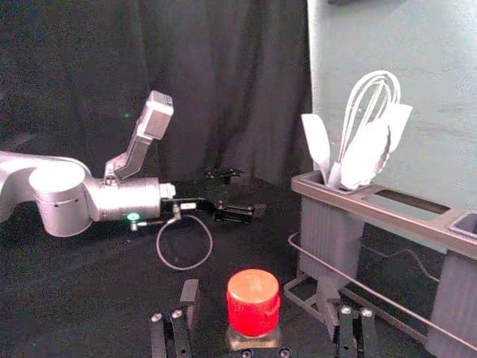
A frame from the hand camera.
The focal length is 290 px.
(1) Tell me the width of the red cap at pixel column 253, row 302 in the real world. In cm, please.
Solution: 3.0
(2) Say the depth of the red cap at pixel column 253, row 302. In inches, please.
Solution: 6.1
